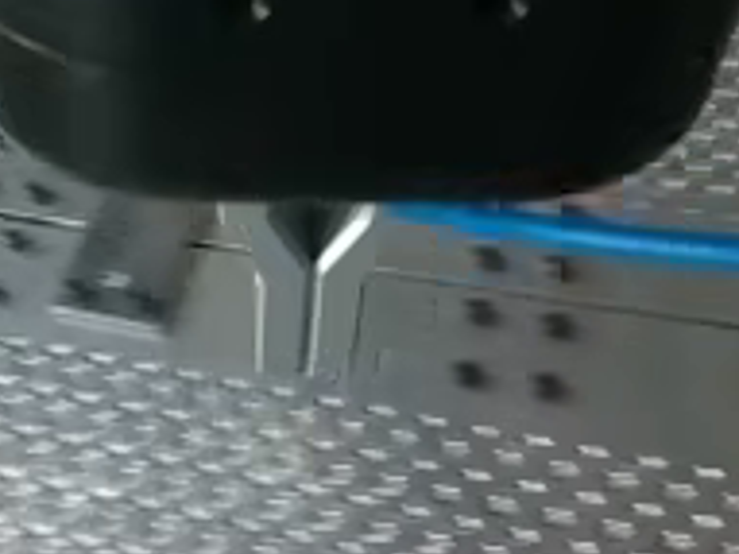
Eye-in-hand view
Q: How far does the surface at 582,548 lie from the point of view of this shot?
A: 17.1 in.
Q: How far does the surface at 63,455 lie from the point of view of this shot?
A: 18.1 in.
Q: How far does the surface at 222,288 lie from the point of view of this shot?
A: 20.0 in.
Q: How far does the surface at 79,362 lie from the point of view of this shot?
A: 19.2 in.
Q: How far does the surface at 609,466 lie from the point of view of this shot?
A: 17.8 in.
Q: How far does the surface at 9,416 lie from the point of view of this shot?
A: 18.5 in.
